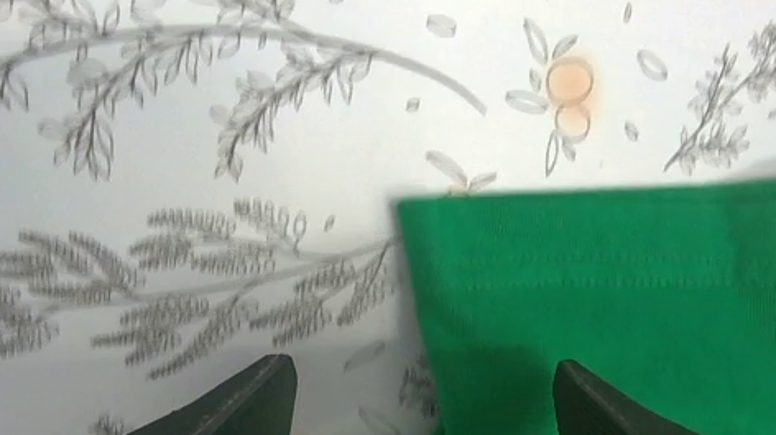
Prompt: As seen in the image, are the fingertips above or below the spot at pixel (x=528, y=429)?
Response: above

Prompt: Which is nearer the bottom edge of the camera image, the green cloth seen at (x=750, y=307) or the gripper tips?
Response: the gripper tips

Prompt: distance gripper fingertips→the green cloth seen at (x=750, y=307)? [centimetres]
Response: 9.3

